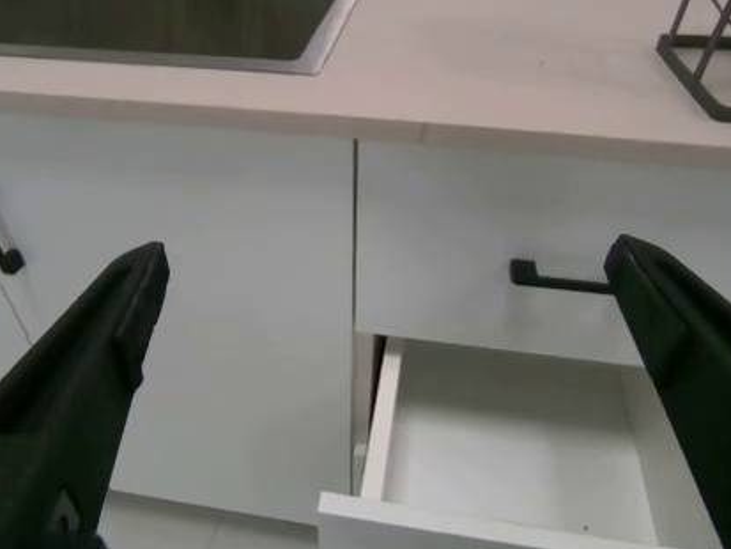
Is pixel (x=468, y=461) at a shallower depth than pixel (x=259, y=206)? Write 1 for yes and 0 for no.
0
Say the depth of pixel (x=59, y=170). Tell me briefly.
Pixel (x=59, y=170) sits about 48.9 cm away.
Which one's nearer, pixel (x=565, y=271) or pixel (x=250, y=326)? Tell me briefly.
The nearer one is pixel (x=565, y=271).
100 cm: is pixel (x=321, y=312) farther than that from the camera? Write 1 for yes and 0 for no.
0
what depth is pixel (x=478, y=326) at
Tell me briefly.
53.6 cm or so.
